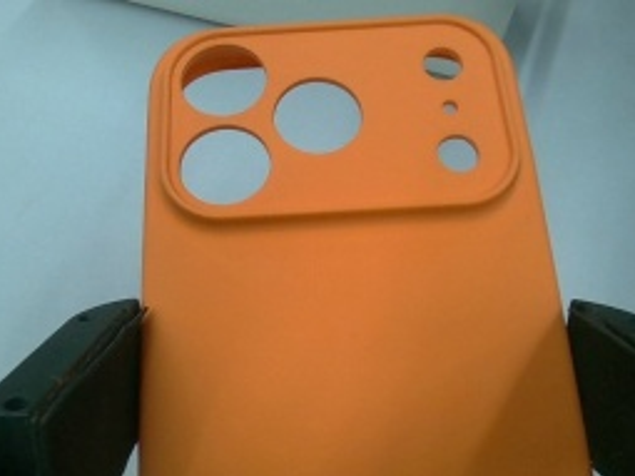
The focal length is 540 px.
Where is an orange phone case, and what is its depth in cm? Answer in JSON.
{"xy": [364, 467], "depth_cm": 7.9}
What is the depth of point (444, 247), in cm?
8.9
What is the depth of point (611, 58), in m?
0.269
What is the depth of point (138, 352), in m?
0.087
